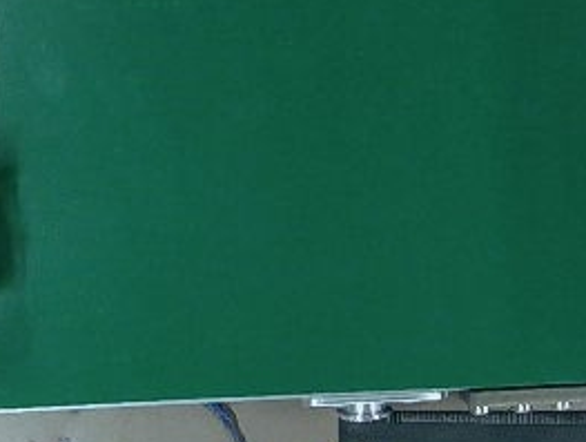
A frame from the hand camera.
Prompt: Distance of the spot at (353, 181) from the lens?
Response: Roughly 13.7in

Prompt: Checking: how far is the spot at (7, 110) from the spot at (424, 36)?
Response: Roughly 5.4in

Prompt: How far away does the spot at (324, 170) sit from the point where this was shot?
Response: Roughly 13.7in

Prompt: What's the distance to the spot at (313, 320) from the camera position?
Response: Roughly 13.7in

Prompt: how far is it the spot at (324, 170) to the spot at (353, 181)
Response: Roughly 0.4in

